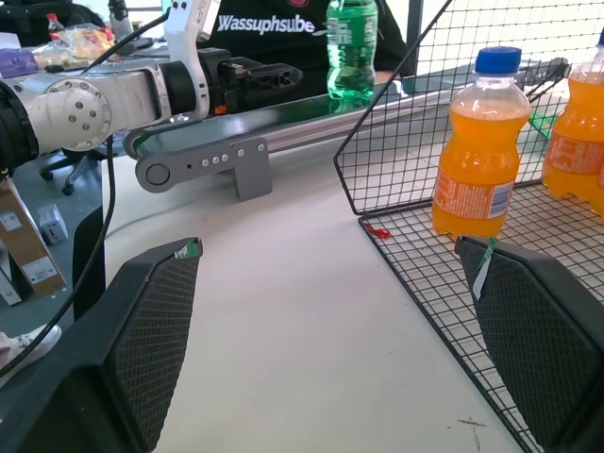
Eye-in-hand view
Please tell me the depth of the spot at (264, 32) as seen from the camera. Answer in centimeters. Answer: 88.7 centimeters
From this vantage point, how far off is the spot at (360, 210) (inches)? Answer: 15.1 inches
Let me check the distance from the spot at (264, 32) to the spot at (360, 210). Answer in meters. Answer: 0.690 meters
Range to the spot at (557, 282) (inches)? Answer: 2.7 inches
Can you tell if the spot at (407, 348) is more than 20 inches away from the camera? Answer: no
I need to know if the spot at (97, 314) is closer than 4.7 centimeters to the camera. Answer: no
